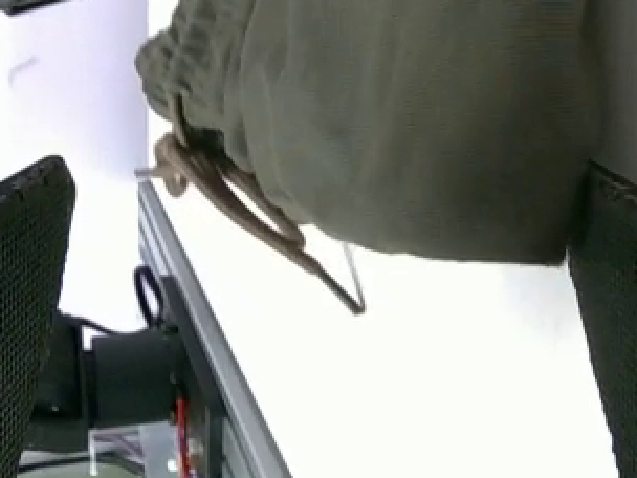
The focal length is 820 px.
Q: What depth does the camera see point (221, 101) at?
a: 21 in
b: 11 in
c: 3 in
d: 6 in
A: b
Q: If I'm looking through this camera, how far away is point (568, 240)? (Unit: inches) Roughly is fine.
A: 6 in
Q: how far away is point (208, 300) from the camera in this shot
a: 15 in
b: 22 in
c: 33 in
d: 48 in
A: b
